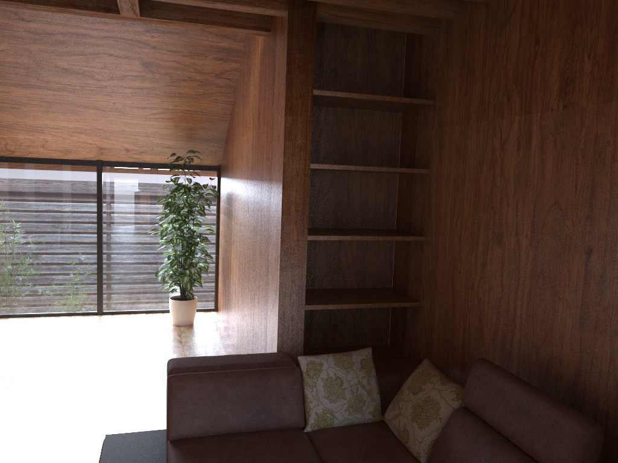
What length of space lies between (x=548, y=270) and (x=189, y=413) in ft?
5.30

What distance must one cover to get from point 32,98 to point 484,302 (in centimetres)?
390

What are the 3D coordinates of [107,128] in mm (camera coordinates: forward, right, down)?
(4822, -1898, -960)

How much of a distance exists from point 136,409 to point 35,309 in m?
2.59

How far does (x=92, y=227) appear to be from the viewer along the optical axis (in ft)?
17.5

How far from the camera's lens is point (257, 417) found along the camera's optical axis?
95.1 inches

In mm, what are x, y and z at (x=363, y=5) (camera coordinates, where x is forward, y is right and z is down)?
(2546, 218, -1093)

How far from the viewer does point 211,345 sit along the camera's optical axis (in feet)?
15.1

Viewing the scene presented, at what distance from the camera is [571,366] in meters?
1.95

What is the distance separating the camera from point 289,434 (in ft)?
7.87

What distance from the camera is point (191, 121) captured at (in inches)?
192

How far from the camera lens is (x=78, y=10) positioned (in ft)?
9.24

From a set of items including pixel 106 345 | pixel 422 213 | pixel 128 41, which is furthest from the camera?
pixel 106 345

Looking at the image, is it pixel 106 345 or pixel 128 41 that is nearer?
pixel 128 41

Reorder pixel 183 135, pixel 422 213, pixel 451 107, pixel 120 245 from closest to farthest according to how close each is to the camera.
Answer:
pixel 451 107, pixel 422 213, pixel 183 135, pixel 120 245

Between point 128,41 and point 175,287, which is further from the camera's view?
point 175,287

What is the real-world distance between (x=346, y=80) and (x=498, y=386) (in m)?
2.00

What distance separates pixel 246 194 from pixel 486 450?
2.52m

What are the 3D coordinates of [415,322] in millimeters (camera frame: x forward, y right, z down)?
(3144, 574, 519)

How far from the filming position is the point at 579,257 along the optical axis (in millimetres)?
1920

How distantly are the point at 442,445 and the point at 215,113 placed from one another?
3.58 m

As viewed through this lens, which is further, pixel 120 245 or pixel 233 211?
pixel 120 245

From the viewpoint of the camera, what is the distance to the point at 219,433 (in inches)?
93.3
